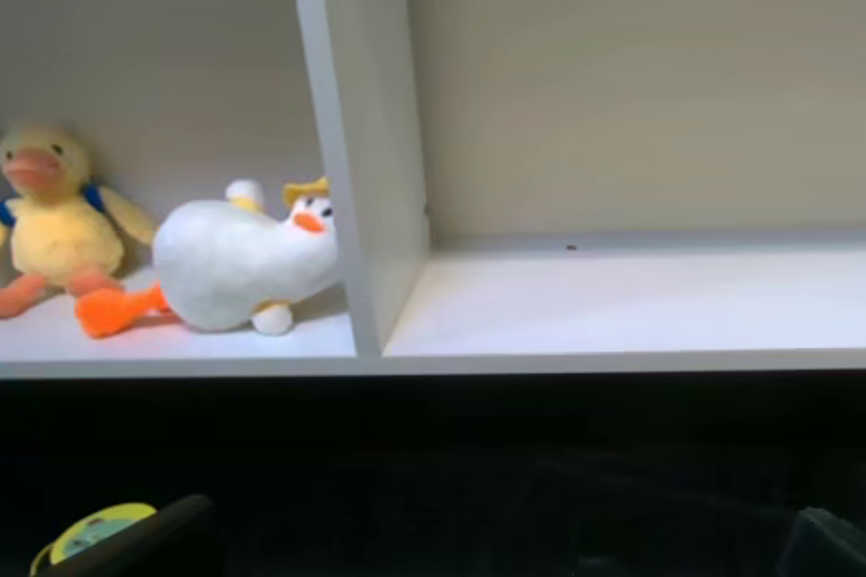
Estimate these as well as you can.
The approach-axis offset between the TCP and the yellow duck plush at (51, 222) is 30.4 cm.
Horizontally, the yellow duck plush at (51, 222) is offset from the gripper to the left.
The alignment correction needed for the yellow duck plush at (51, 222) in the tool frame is 31.2 cm to the left and 5.0 cm down.
